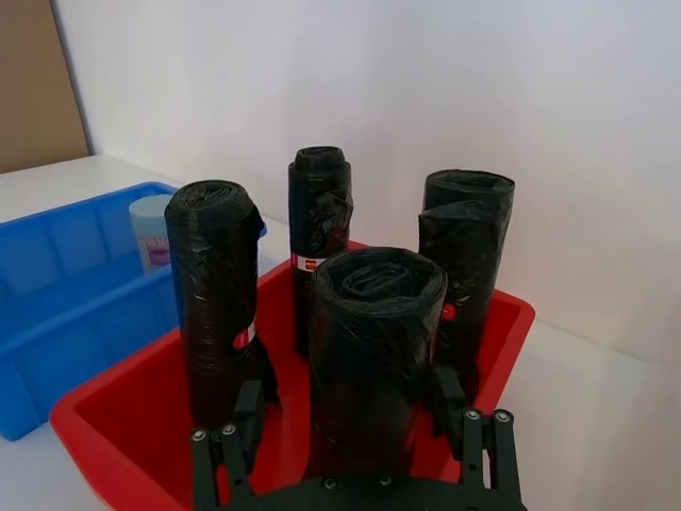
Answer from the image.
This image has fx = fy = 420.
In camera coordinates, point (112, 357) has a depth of 29.2 cm.
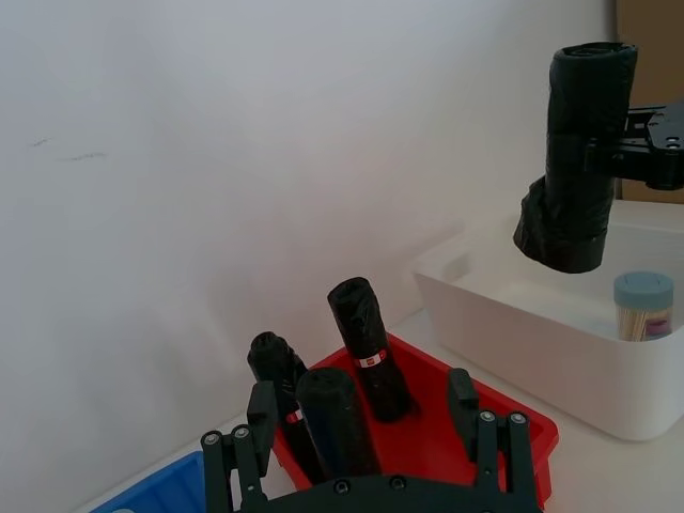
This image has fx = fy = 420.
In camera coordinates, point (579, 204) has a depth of 27.6 cm.
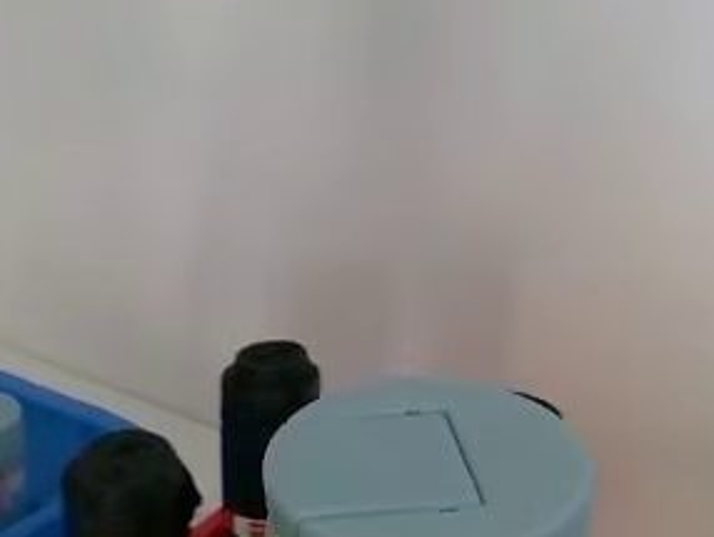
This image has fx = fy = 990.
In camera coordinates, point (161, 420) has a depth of 65.0 cm.
